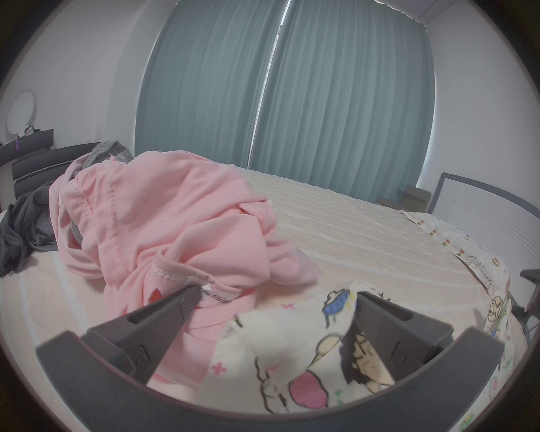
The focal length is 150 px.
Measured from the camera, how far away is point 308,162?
1.17 m

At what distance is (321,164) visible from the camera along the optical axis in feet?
3.81

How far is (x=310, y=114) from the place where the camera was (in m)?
1.03

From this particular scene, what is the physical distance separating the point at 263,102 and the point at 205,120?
1.947ft

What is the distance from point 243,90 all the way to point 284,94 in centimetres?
36.0

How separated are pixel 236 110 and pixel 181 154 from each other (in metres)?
1.32

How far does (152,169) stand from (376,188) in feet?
5.14

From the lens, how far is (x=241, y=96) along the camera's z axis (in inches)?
41.36

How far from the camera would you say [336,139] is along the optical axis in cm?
106.2

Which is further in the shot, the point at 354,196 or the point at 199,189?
the point at 354,196

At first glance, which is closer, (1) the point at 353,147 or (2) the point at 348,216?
(2) the point at 348,216

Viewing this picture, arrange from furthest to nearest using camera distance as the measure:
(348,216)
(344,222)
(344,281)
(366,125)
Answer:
(366,125), (348,216), (344,222), (344,281)

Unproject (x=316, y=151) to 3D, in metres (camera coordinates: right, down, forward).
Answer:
(0.397, -0.542, 1.131)

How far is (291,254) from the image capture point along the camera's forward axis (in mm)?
128

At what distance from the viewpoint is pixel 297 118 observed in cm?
105.8

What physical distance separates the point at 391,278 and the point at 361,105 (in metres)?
1.38

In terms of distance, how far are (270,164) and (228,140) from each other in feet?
1.48

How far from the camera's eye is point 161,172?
10.3 centimetres

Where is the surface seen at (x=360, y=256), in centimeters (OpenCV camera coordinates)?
(17.5, 7.8, 24.6)

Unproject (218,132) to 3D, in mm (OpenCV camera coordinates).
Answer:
(-473, -777, 1210)

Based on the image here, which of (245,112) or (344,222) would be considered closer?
(344,222)

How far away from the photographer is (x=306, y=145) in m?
1.12

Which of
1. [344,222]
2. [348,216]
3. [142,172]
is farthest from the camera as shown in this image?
[348,216]
